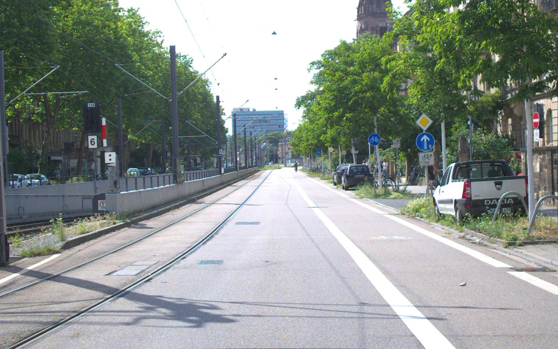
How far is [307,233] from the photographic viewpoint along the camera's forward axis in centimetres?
2294

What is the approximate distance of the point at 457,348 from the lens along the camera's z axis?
26.9 ft

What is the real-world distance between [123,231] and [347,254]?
8.09 metres

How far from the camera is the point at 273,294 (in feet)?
38.2

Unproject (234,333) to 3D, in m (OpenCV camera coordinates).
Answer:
(-0.39, 1.45, 8.99)

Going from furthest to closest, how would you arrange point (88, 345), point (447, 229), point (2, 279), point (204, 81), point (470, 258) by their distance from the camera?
point (204, 81) → point (447, 229) → point (470, 258) → point (2, 279) → point (88, 345)

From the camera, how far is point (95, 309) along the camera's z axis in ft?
34.4

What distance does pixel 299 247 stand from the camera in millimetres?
18401

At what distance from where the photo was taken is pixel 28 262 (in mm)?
16865

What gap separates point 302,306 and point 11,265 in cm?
682

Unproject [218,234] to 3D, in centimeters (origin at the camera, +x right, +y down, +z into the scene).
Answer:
(-130, 141, 2213)

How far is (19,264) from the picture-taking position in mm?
16152

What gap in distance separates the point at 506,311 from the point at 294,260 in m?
5.80

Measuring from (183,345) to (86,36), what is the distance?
73.0 metres

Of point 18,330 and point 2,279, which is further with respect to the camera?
point 2,279

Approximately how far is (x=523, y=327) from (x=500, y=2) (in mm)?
10972

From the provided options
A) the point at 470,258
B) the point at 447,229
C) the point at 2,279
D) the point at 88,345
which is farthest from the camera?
the point at 447,229

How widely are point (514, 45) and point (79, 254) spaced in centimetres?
870

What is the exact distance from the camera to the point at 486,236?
20193mm

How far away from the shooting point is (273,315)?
10055mm

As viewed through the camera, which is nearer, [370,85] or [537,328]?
[537,328]

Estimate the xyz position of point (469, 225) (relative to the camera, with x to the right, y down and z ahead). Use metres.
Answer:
(4.28, 1.21, 22.19)

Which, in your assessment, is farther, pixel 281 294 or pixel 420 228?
pixel 420 228
